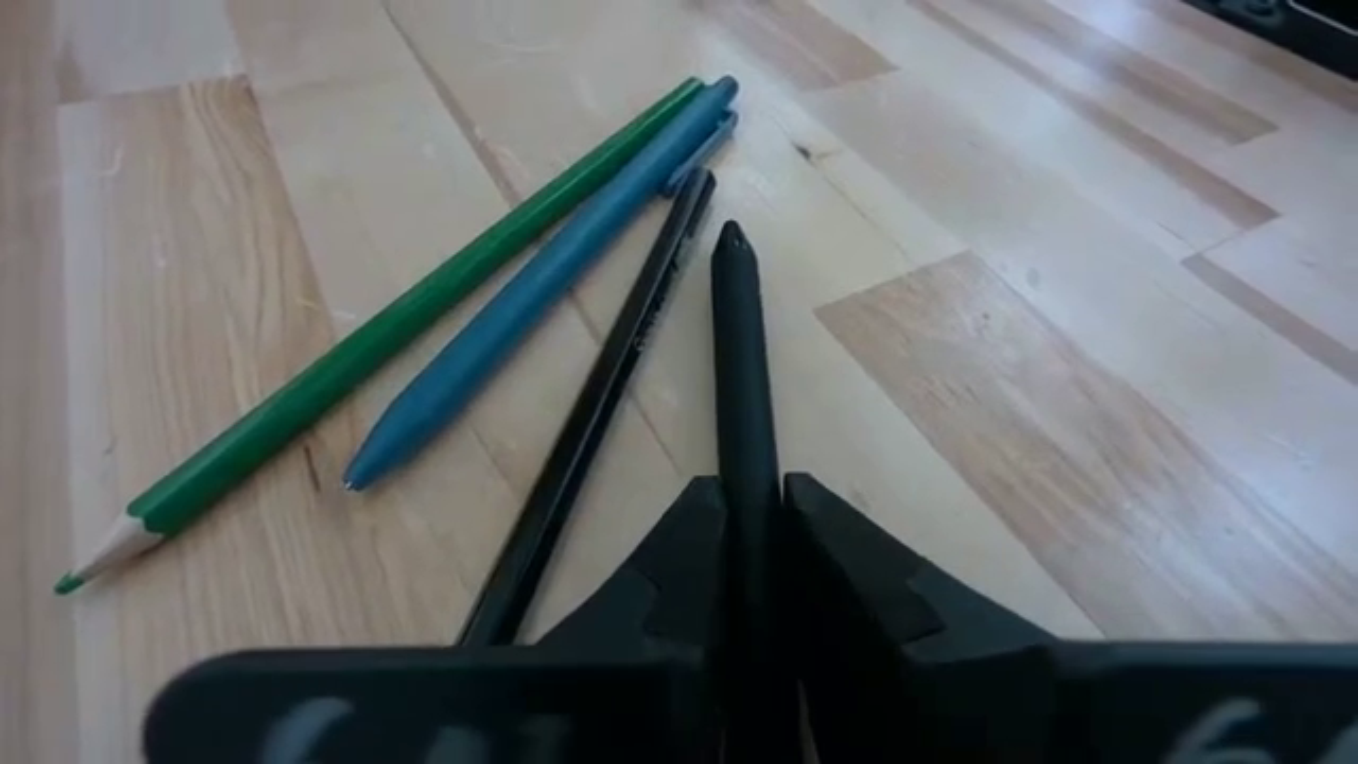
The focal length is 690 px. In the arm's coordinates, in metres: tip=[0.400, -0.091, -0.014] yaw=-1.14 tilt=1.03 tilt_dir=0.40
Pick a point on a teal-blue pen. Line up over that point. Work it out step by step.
Teal-blue pen: pixel (533, 319)
Spot straight below the gripper: (749, 509)
Gap right in the image ≈ -0.038 m
Gap up in the image ≈ 0.034 m
Image right, in the arm's axes = (cos(yaw), sin(yaw)) = (cos(-1.14), sin(-1.14)) = (0.418, -0.909)
Image up, in the arm's axes = (-sin(yaw), cos(yaw)) = (0.909, 0.418)
Move = gap right × image right + gap up × image up = -0.038 × (0.418, -0.909) + 0.034 × (0.909, 0.418) = (0.015, 0.049) m
Target = tip + move = (0.400, -0.091) + (0.015, 0.049) = (0.415, -0.042) m
Length of the move = √(0.015² + 0.049²) = 0.051 m
Lined up already (within 0.02 m)? 0.051 ≥ 0.02, so no
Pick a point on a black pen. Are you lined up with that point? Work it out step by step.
Black pen: pixel (737, 433)
Spot straight below the gripper: (749, 509)
Gap right in the image ≈ -0.002 m
Gap up in the image ≈ 0.008 m
Image right, in the arm's axes = (cos(yaw), sin(yaw)) = (cos(-1.14), sin(-1.14)) = (0.418, -0.909)
Image up, in the arm's axes = (-sin(yaw), cos(yaw)) = (0.909, 0.418)
Move = gap right × image right + gap up × image up = -0.002 × (0.418, -0.909) + 0.008 × (0.909, 0.418) = (0.006, 0.005) m
Target = tip + move = (0.400, -0.091) + (0.006, 0.005) = (0.406, -0.086) m
Length of the move = √(0.006² + 0.005²) = 0.008 m
Lined up (within 0.02 m)? 0.008 < 0.02, so yes
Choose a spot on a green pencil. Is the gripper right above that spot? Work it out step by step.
Green pencil: pixel (389, 323)
Spot straight below the gripper: (749, 509)
Gap right in the image ≈ -0.062 m
Gap up in the image ≈ 0.028 m
Image right, in the arm's axes = (cos(yaw), sin(yaw)) = (cos(-1.14), sin(-1.14)) = (0.418, -0.909)
Image up, in the arm's axes = (-sin(yaw), cos(yaw)) = (0.909, 0.418)
Move = gap right × image right + gap up × image up = -0.062 × (0.418, -0.909) + 0.028 × (0.909, 0.418) = (0.000, 0.068) m
Target = tip + move = (0.400, -0.091) + (0.000, 0.068) = (0.400, -0.023) m
Length of the move = √(0.000² + 0.068²) = 0.068 m
Lined up (within 0.02 m)? 0.068 ≥ 0.02, so no
